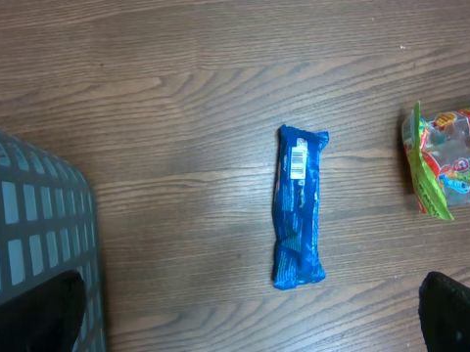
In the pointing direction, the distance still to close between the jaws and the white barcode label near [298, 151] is 10.8 in.
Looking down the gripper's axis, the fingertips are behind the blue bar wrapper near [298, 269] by 8.4 in.
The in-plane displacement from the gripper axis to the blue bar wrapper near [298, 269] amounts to 2.3 in right and 7.3 in down.
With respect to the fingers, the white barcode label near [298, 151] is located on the right.
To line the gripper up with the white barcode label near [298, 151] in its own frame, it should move 2.3 in right and 2.5 in down.
